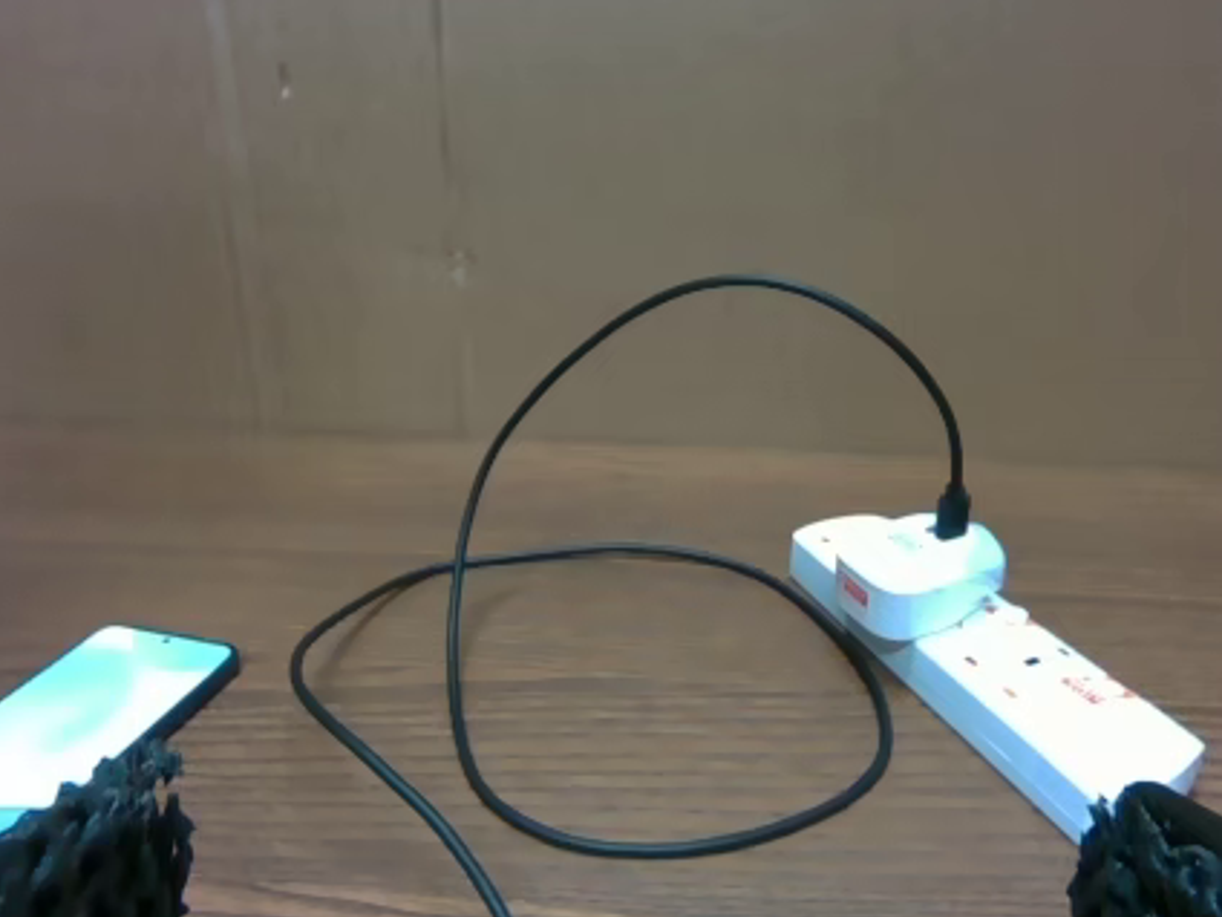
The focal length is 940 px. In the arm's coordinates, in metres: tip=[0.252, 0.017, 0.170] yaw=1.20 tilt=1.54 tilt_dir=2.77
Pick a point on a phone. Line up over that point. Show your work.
Phone: at (134, 679)
Where the gripper would land: below the picture
Offset right in the picture ≈ -0.220 m
Offset up in the picture ≈ 0.242 m
Picture right, in the arm's axes = (cos(yaw), sin(yaw)) = (cos(1.20), sin(1.20)) = (0.362, 0.932)
Picture up, in the arm's axes = (-sin(yaw), cos(yaw)) = (-0.932, 0.362)
Move = offset right * picture right + offset up * picture up = -0.220 * (0.362, 0.932) + 0.242 * (-0.932, 0.362) = (-0.305, -0.117) m
Target = tip + move = (0.252, 0.017) + (-0.305, -0.117) = (-0.053, -0.100) m
Distance to move = sqrt((-0.305)^2 + (-0.117)^2) = 0.327 m
Already lined up (within 0.02 m)? 0.327 >= 0.02, so no
